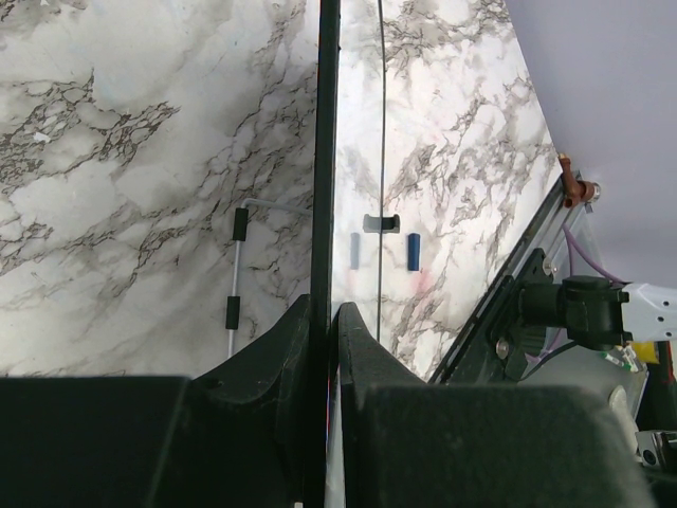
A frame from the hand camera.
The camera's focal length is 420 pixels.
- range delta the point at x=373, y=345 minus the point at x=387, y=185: -34.9 centimeters
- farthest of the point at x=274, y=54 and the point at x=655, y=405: The point at x=655, y=405
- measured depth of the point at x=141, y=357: 28.7 centimeters
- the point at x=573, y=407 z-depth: 3.3 centimeters
